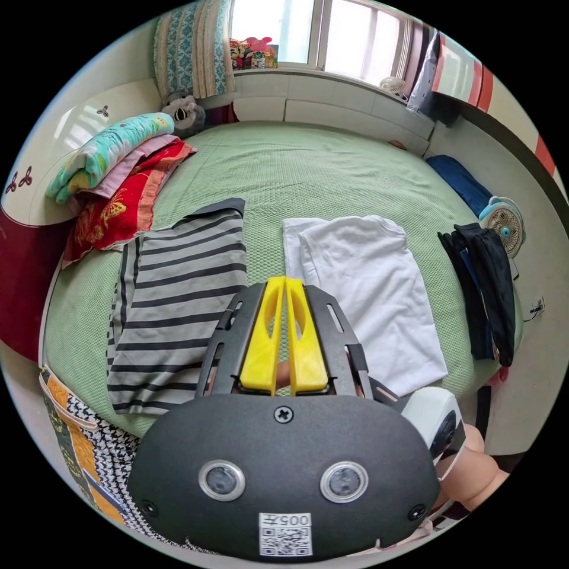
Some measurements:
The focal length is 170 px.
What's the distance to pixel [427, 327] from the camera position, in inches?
Roughly 10.6 inches.
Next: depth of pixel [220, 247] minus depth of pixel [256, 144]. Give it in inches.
Roughly -13.4 inches.
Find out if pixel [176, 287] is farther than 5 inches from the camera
Yes.
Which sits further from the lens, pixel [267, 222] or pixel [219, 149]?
Pixel [219, 149].
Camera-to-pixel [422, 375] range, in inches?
Roughly 8.9 inches.
